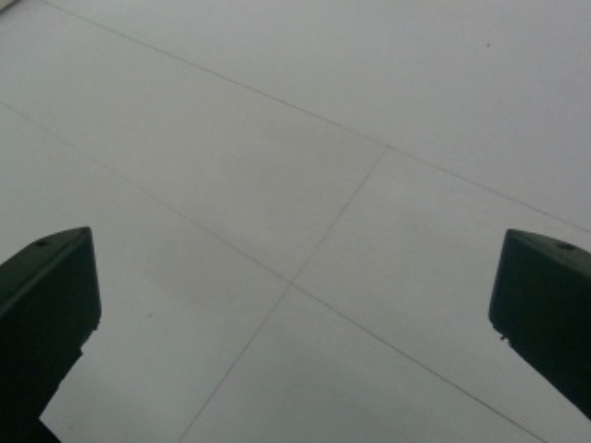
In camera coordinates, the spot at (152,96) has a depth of 25 cm.
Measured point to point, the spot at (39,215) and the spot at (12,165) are 5 cm apart.
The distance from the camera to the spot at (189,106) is 24 cm.
